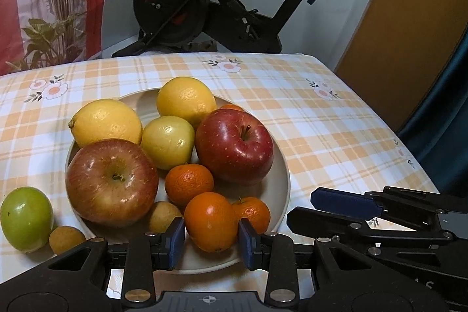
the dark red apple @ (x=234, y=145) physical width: 64 millimeters
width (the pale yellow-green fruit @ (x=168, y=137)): 42 millimeters
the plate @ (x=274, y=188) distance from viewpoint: 215 millimeters
